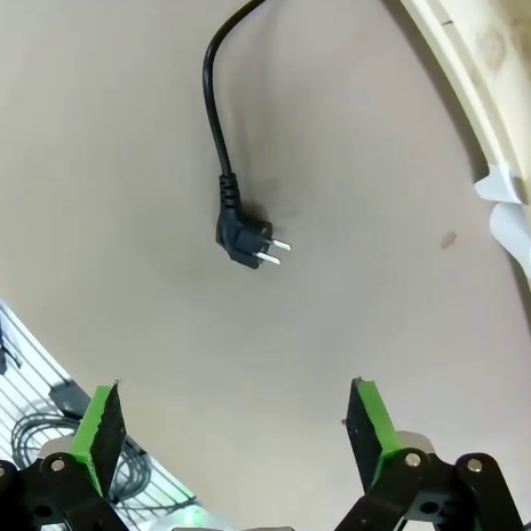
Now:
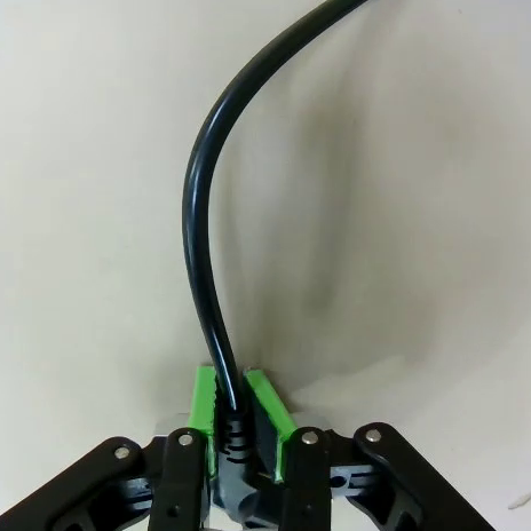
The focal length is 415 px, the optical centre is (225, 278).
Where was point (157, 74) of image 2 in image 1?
[192, 35]
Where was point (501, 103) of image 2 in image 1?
[345, 20]
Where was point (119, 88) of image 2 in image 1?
[175, 43]
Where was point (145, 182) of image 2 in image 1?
[194, 83]
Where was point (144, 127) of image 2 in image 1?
[190, 58]
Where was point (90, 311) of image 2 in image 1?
[170, 156]
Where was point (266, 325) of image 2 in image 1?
[262, 139]
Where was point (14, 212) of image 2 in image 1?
[119, 113]
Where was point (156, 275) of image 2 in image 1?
[205, 126]
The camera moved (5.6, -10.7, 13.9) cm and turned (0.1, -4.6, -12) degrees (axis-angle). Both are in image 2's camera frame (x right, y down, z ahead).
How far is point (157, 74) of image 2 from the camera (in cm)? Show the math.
In image 1: (192, 35)
Lens distortion: too large to triangulate
Depth ≈ 12.1 cm
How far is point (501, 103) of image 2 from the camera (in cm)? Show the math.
In image 1: (345, 20)
Lens distortion: too large to triangulate
Depth ≈ 10.1 cm
